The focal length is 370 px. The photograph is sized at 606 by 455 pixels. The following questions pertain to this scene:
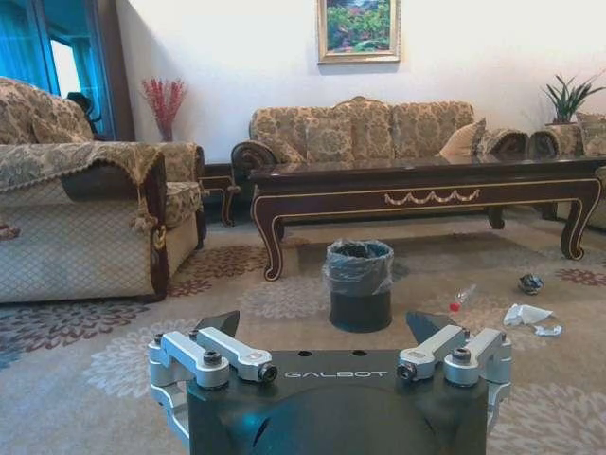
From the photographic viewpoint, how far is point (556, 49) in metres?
3.65

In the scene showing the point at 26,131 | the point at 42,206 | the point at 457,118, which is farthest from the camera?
the point at 457,118

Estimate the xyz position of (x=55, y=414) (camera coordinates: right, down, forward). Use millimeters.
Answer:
(-635, 467, 947)

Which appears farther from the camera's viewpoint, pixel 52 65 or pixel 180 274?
pixel 52 65

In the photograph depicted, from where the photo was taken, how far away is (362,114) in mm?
3430

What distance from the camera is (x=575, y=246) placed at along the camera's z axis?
73.53 inches

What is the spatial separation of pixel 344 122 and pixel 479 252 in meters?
1.78

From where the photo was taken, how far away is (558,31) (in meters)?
3.62

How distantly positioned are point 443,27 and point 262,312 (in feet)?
11.28

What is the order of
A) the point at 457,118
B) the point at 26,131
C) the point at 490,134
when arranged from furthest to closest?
the point at 457,118 > the point at 490,134 > the point at 26,131

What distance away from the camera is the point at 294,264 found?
6.711ft

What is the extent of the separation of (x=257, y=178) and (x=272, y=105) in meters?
2.26

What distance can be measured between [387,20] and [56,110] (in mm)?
2945

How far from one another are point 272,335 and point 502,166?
4.256ft

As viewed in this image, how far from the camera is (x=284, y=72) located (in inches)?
140.93

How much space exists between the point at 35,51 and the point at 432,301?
3.65m

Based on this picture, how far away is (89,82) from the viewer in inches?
125.76

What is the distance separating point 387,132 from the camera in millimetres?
3458

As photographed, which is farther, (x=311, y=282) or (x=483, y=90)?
(x=483, y=90)

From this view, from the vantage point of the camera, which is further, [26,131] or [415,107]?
[415,107]

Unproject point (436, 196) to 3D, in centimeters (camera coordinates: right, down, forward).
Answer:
(63.2, -16.8, 177.0)

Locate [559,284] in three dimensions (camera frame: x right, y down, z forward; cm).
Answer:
(110.0, 22.7, 159.5)

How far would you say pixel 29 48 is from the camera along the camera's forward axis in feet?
10.20
